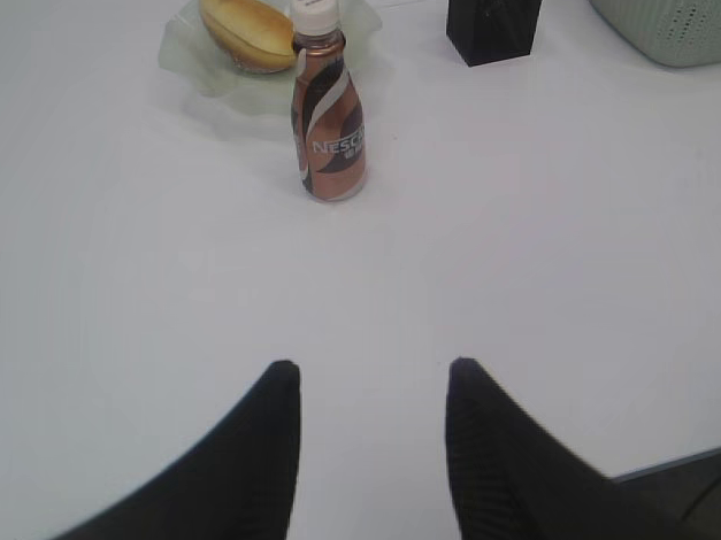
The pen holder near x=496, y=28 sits 56.5 cm from the camera.
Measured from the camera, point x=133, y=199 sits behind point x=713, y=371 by 11.9 cm.
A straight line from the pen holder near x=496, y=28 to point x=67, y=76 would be 45.4 cm long.
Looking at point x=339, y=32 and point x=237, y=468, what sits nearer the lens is point x=237, y=468.
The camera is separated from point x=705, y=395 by 36.1 cm.
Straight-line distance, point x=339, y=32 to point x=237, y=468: 35.7 cm.
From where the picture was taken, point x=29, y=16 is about 69.0 cm away.
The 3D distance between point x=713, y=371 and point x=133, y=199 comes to 45.7 cm.
